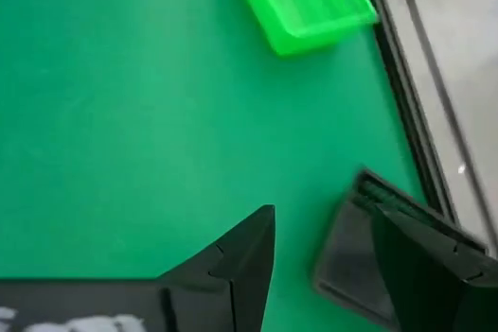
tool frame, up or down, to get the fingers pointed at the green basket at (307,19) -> up
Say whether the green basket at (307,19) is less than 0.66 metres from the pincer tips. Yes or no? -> yes
